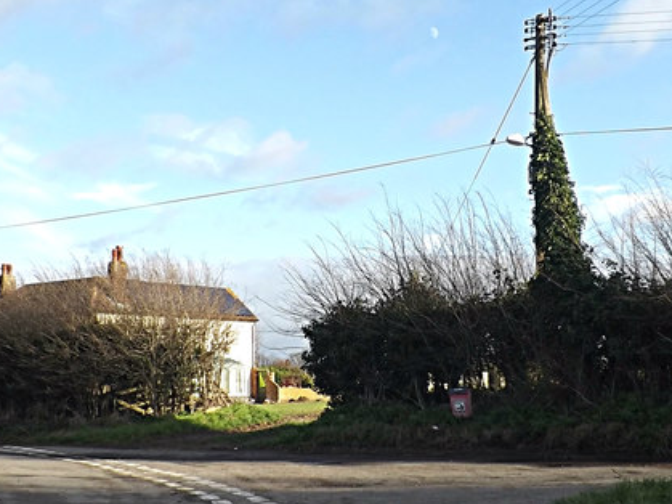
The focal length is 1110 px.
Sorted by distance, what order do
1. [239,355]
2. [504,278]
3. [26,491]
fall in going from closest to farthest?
[26,491] → [504,278] → [239,355]

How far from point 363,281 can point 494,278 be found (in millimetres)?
3984

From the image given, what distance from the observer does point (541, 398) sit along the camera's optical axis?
22872 millimetres

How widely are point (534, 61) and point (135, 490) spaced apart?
1527cm

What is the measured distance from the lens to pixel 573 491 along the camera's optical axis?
13.5m

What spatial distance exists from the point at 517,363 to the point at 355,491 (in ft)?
31.2

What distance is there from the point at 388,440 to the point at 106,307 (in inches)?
566

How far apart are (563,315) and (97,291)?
18.5 meters

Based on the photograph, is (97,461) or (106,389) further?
(106,389)

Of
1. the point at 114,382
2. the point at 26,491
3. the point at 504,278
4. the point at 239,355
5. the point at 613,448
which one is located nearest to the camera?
the point at 26,491

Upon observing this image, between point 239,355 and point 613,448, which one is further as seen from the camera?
point 239,355

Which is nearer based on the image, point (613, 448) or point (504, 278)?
point (613, 448)

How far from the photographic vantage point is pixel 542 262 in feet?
77.3

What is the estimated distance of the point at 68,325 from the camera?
35100 millimetres

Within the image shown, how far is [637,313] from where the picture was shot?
67.0 feet

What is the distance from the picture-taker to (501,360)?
78.7ft

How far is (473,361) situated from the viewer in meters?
24.5

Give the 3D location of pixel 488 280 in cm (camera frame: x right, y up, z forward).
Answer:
(340, -63, 2479)

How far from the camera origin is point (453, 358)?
2474 cm

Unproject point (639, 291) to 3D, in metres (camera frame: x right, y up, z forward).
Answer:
(5.59, -0.73, 20.52)

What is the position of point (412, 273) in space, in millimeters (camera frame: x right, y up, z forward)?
(1802, -516, 26009)

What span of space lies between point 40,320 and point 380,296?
45.4ft

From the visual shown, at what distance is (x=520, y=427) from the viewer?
71.5ft
